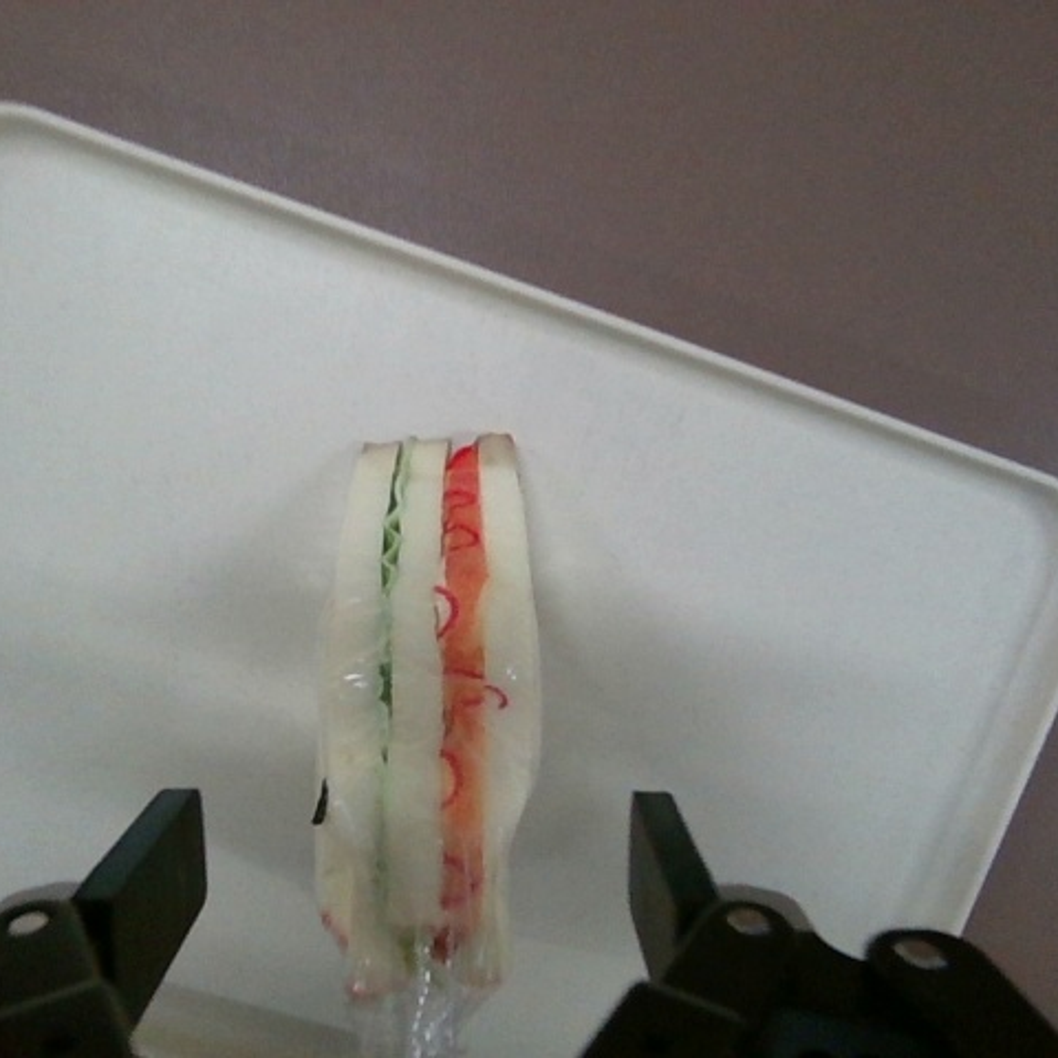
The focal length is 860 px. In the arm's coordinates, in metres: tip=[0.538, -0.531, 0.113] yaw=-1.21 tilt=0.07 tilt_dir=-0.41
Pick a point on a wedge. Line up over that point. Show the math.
Wedge: pixel (428, 730)
Spot straight below the gripper: (425, 756)
Error right in the picture ≈ 0.001 m
Error up in the picture ≈ 0.005 m
Picture right, in the arm's axes = (cos(yaw), sin(yaw)) = (cos(-1.21), sin(-1.21)) = (0.353, -0.936)
Picture up, in the arm's axes = (-sin(yaw), cos(yaw)) = (0.936, 0.353)
Move = error right × picture right + error up × picture up = 0.001 × (0.353, -0.936) + 0.005 × (0.936, 0.353) = (0.005, 0.001) m
New position = tip + move = (0.538, -0.531) + (0.005, 0.001) = (0.543, -0.530) m
Length of the move = √(0.005² + 0.001²) = 0.005 m
Lined up already (within 0.02 m)? 0.005 < 0.02, so yes
